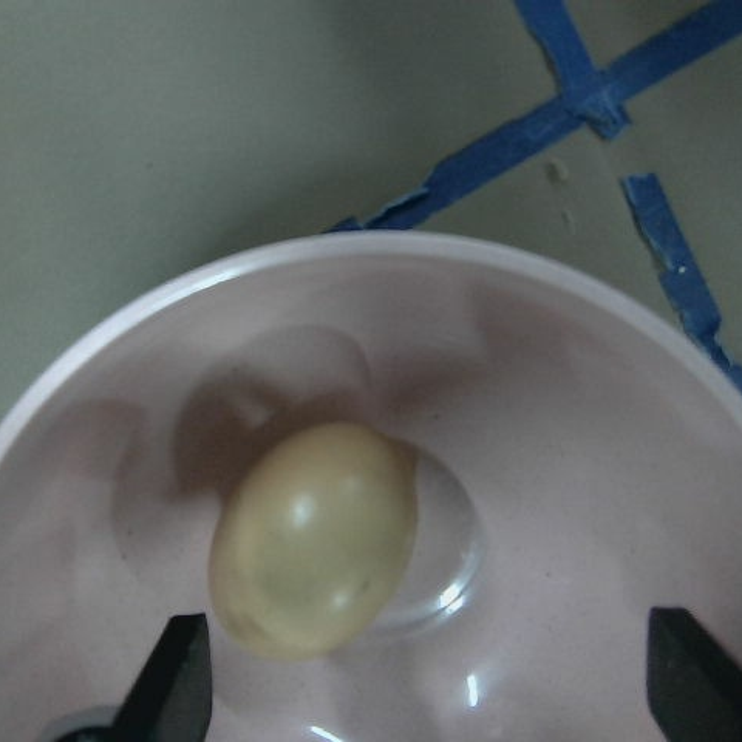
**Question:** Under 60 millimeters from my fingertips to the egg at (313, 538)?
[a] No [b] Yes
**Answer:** [b] Yes

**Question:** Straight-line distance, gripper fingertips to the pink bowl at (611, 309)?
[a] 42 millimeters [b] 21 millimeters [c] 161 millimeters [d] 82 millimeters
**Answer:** [d] 82 millimeters

